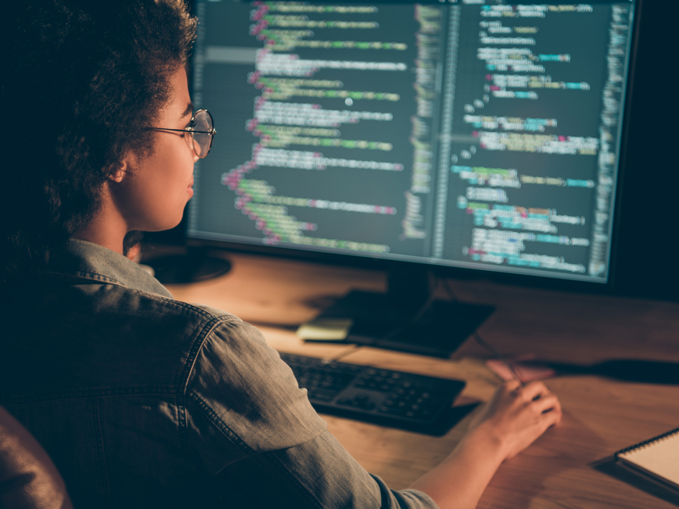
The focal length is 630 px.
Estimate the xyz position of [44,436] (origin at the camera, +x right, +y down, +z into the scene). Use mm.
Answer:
(-253, 156, 534)

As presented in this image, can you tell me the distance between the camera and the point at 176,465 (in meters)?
0.52

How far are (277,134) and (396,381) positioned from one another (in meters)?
0.49

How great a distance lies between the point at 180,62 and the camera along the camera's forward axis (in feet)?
2.23

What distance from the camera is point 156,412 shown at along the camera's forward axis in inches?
19.8

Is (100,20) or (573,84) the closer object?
(100,20)

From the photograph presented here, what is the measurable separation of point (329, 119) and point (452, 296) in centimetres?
45

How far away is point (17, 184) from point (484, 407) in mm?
620

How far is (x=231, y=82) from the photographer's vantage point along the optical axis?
1.12m

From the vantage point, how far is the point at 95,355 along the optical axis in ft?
1.68

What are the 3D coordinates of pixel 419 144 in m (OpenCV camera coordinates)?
(0.13, -0.18, 1.03)

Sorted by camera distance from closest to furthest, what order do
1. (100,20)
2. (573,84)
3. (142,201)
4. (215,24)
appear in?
(100,20) → (142,201) → (573,84) → (215,24)

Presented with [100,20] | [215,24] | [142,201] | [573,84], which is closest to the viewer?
[100,20]

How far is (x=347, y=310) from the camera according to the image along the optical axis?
1.16 meters

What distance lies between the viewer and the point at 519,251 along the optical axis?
1.01 metres

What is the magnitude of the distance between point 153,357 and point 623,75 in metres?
0.78

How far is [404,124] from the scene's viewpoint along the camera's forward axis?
1.03 m

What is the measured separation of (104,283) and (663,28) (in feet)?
3.71

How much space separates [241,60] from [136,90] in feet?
1.73

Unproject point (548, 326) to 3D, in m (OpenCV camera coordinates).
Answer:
(0.38, 0.13, 1.15)

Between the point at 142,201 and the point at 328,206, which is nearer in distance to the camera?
the point at 142,201

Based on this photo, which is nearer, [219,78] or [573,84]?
[573,84]

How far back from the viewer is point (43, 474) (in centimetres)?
39
